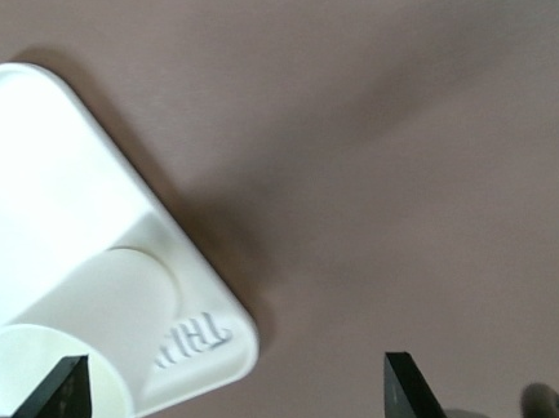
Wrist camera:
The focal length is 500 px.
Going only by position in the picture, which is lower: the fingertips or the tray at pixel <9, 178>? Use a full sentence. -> The fingertips are lower in the picture.
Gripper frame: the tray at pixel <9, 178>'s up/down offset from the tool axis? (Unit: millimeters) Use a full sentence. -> In the wrist camera image, the vertical offset of the tray at pixel <9, 178> from the gripper's pointing line is 45 mm up.
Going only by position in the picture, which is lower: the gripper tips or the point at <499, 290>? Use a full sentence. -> In the picture, the gripper tips appear lower than the point at <499, 290>.
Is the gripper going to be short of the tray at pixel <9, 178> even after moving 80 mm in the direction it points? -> yes
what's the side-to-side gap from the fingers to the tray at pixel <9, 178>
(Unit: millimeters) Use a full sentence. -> To line the gripper up with the tray at pixel <9, 178>, it needs to move 141 mm to the left.
